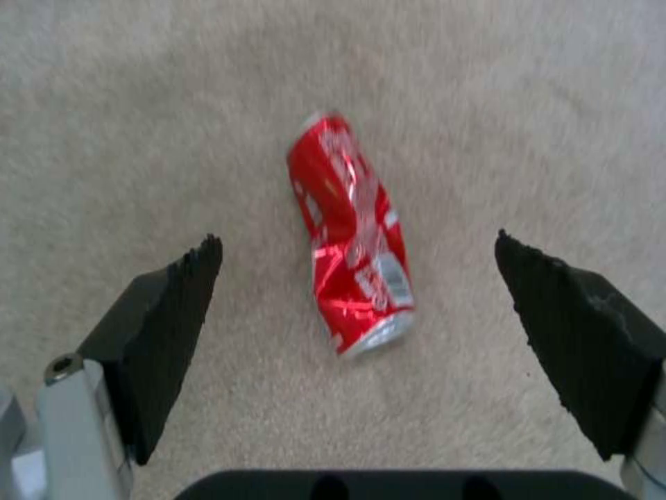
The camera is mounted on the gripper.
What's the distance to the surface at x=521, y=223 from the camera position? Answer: Its depth is about 29 centimeters.
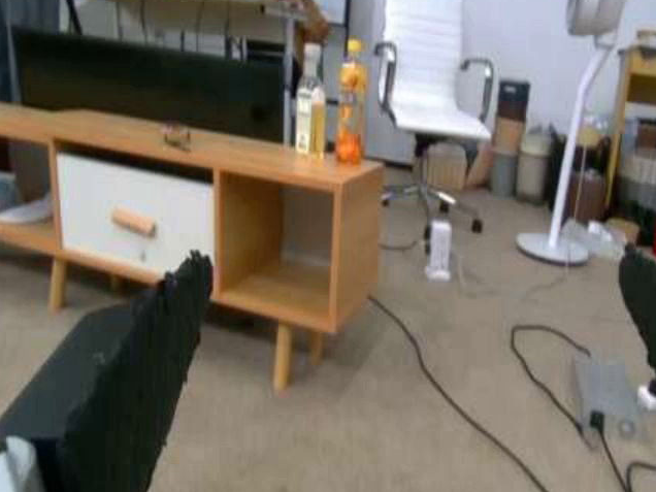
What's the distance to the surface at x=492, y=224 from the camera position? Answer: Its depth is about 259 centimeters.
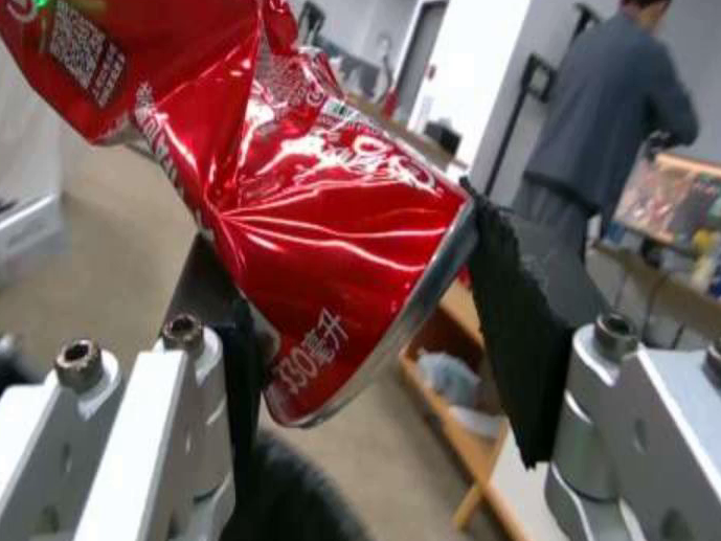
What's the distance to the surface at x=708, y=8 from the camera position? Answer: Its depth is about 437 centimeters.
